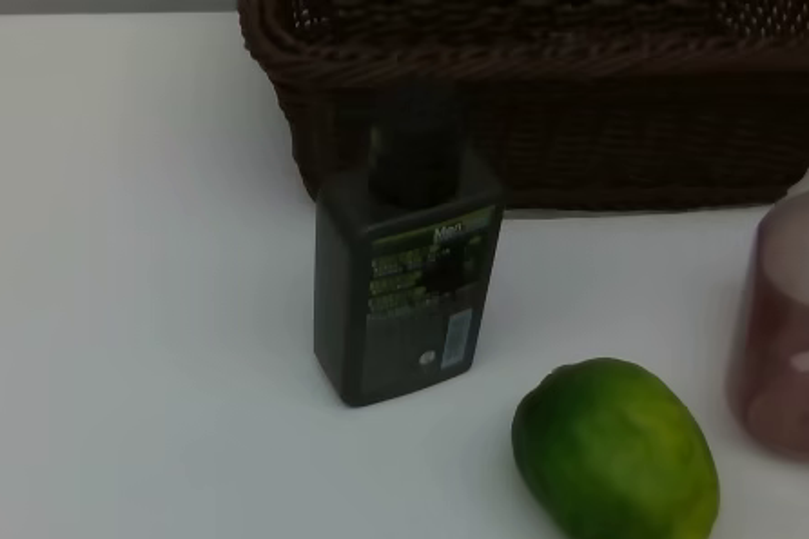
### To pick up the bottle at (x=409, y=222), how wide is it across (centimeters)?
5.6

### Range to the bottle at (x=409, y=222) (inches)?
12.9

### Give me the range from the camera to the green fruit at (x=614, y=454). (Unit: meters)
0.329

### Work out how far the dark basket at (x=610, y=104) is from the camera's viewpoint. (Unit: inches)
16.1

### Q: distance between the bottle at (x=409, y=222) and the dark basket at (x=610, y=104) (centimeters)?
12.9

